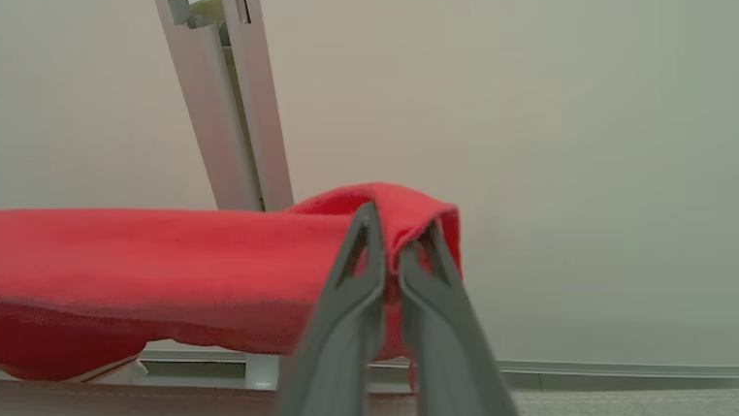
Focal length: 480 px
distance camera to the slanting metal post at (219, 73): 38.3 cm.
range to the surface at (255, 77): 38.2 cm.
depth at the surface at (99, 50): 37.6 cm.
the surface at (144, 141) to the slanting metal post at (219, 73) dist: 9.9 cm.
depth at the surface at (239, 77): 38.3 cm.
